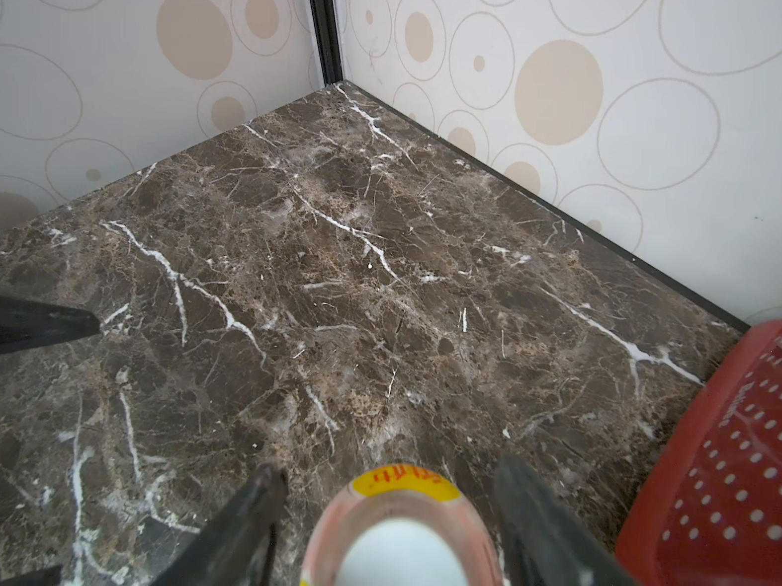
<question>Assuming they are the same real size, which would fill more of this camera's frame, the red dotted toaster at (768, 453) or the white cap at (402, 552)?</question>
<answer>the white cap</answer>
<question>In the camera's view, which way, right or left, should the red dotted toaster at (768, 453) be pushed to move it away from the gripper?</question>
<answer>right</answer>
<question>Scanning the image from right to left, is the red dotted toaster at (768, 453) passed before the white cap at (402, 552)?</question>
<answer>yes</answer>
